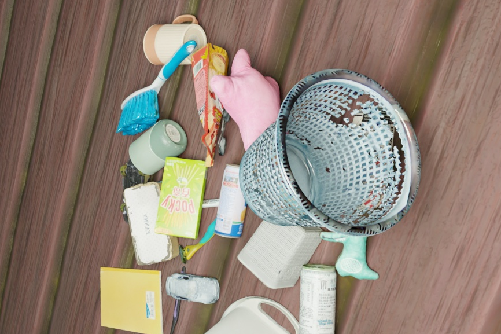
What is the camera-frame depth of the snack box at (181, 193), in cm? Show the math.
Edge pixels: (187, 158), (175, 236)
Actual size across the line of sight ≈ 15.8 cm
Apparent size = √((187 − 175)² + (236 − 158)²) = 79 px
Focal length ≈ 530 px
Distance = focal length × actual size ÷ apparent size = 530 × 15.8 ÷ 79 = 106.0 cm
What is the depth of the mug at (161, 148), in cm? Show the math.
Edge pixels: (133, 165), (182, 128)
Actual size across the line of sight ≈ 13.0 cm
Apparent size = √((182 − 133)² + (165 − 128)²) = 61 px
Distance = focal length × actual size ÷ apparent size = 530 × 13.0 ÷ 61 = 113.0 cm
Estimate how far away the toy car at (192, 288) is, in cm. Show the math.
Edge pixels: (165, 285), (219, 292)
Actual size across the line of sight ≈ 11.1 cm
Apparent size = √((219 − 165)² + (292 − 285)²) = 54 px
Distance = focal length × actual size ÷ apparent size = 530 × 11.1 ÷ 54 = 108.9 cm
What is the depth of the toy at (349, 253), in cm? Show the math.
Edge pixels: (321, 232), (378, 278)
Actual size across the line of sight ≈ 11.8 cm
Apparent size = √((378 − 321)² + (278 − 232)²) = 73 px
Distance = focal length × actual size ÷ apparent size = 530 × 11.8 ÷ 73 = 85.7 cm
